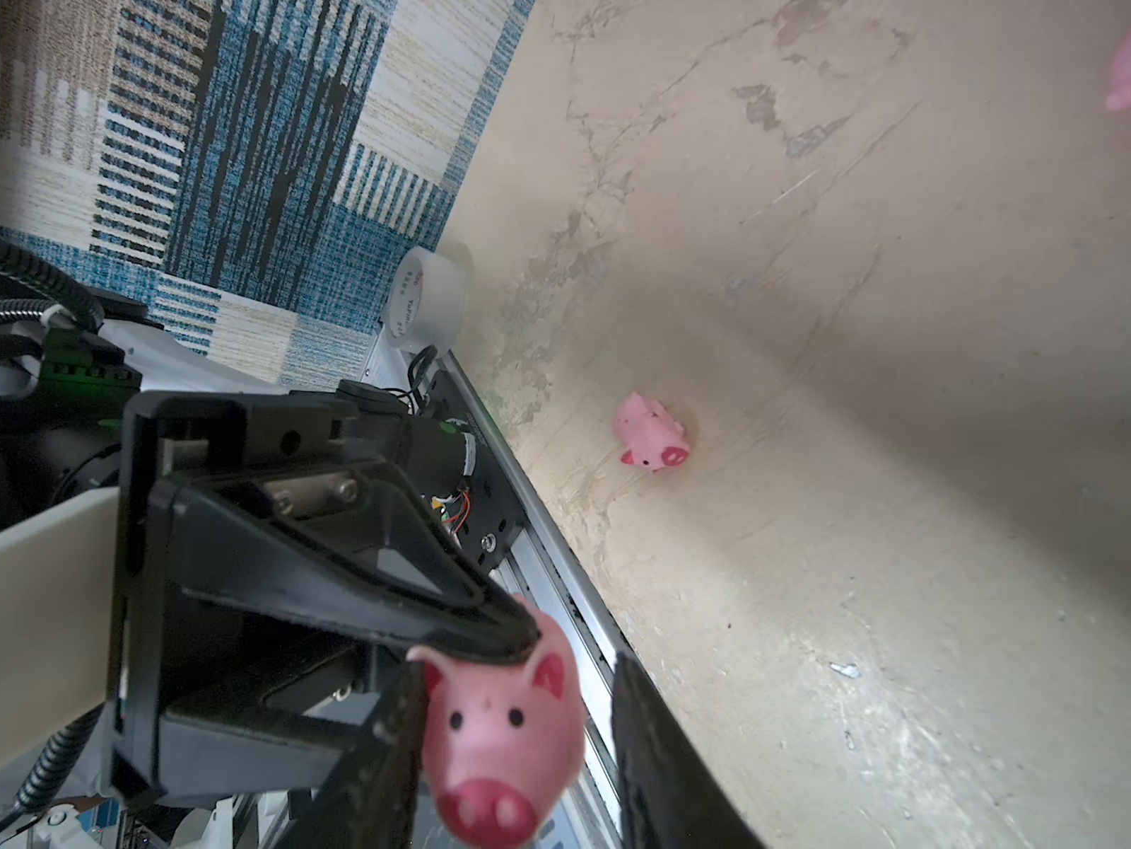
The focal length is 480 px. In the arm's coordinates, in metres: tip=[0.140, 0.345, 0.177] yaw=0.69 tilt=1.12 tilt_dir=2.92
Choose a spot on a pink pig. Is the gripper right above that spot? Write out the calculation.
Pink pig: at (503, 734)
Where the gripper would land: (514, 691)
Error right in the picture ≈ 0.004 m
Error up in the picture ≈ -0.006 m
Picture right, in the arm's axes = (cos(yaw), sin(yaw)) = (cos(0.69), sin(0.69)) = (0.771, 0.637)
Picture up, in the arm's axes = (-sin(yaw), cos(yaw)) = (-0.637, 0.771)
Move = error right × picture right + error up × picture up = 0.004 × (0.771, 0.637) + (-0.006) × (-0.637, 0.771) = (0.007, -0.002) m
Goal = tip + move = (0.140, 0.345) + (0.007, -0.002) = (0.147, 0.343) m
Distance to move = √(0.007² + (-0.002)²) = 0.007 m
Lined up (within 0.02 m)? 0.007 < 0.02, so yes
